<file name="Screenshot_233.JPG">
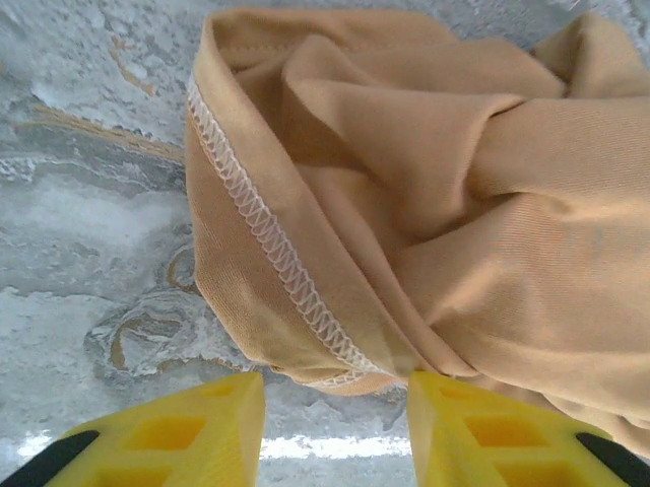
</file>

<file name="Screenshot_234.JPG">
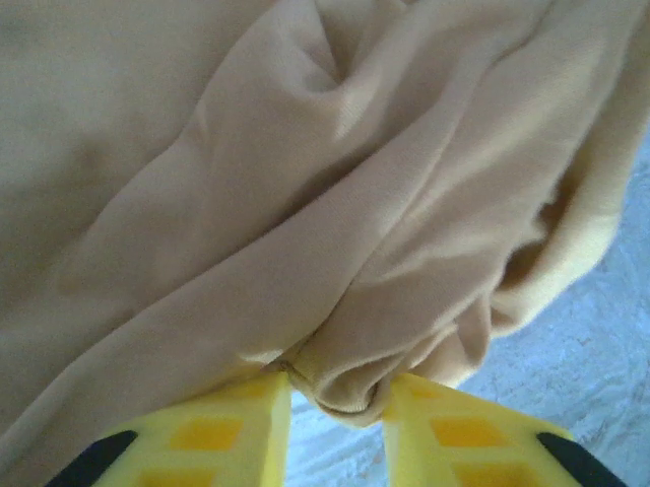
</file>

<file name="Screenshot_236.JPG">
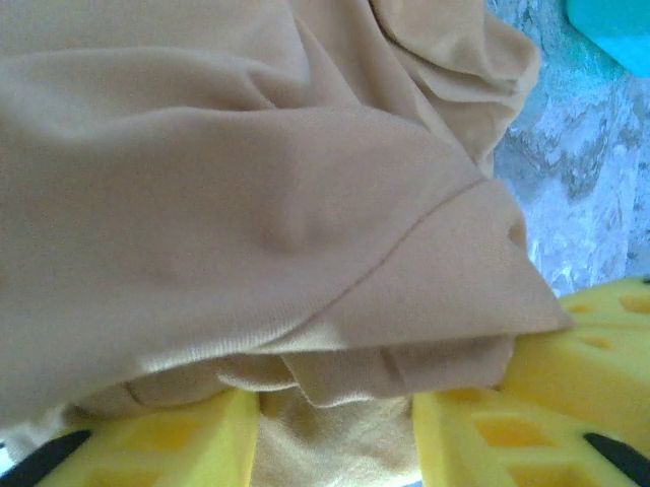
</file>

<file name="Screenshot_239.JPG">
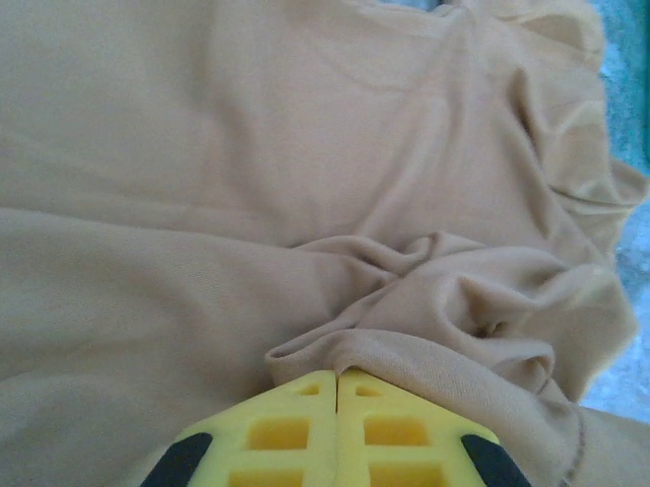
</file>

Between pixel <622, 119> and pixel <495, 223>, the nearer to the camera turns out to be pixel <495, 223>.
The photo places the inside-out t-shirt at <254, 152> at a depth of 12.2 cm.
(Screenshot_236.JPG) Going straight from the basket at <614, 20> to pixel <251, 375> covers 31.5 cm.
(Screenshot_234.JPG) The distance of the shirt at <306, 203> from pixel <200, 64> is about 6.3 cm.
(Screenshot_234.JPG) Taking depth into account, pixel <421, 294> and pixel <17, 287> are 9.5 cm apart.
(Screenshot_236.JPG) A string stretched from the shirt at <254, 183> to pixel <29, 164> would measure 3.9 cm.
